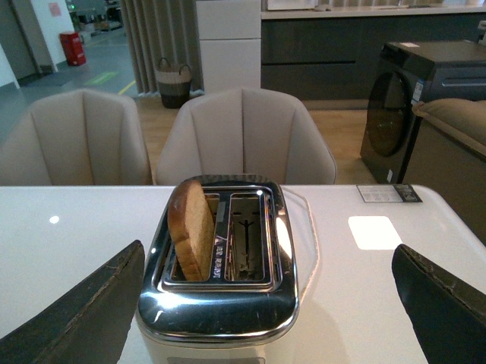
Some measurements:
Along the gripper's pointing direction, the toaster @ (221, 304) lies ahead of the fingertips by 100 mm.
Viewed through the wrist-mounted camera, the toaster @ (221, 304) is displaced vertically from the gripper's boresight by 152 mm down.
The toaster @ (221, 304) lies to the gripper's left.
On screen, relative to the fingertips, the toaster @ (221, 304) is lower.
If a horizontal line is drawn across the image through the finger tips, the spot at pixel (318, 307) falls below it.
